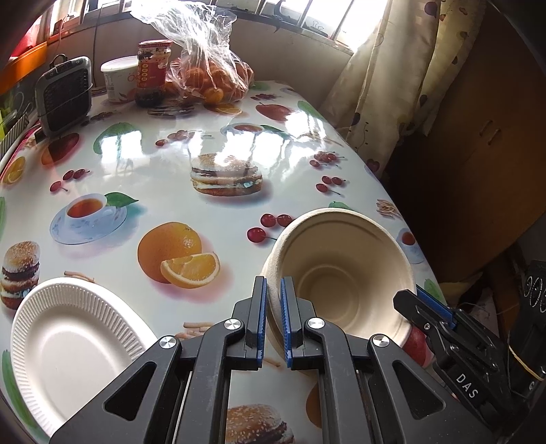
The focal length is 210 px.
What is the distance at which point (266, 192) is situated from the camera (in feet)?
0.86

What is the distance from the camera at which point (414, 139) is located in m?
0.76

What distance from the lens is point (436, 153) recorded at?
26.70 inches

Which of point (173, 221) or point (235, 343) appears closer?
point (235, 343)

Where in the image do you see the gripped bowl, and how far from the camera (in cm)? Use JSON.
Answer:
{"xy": [336, 273], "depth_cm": 18.5}

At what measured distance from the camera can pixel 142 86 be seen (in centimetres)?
26.6

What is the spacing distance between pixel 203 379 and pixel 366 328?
0.507 feet

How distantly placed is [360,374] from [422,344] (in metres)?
0.18

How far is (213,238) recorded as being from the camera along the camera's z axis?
204 millimetres

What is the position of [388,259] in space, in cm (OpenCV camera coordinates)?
(10.5, 2.7, 16.7)

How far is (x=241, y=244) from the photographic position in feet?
0.69

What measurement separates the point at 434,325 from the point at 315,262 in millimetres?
114

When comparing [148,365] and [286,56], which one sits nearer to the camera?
[148,365]

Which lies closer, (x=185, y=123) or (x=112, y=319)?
(x=112, y=319)

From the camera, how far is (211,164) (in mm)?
261

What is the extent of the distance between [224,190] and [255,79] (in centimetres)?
52.2

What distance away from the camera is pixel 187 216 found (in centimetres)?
20.8

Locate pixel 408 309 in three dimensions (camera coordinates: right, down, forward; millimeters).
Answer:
(105, 61, 127)
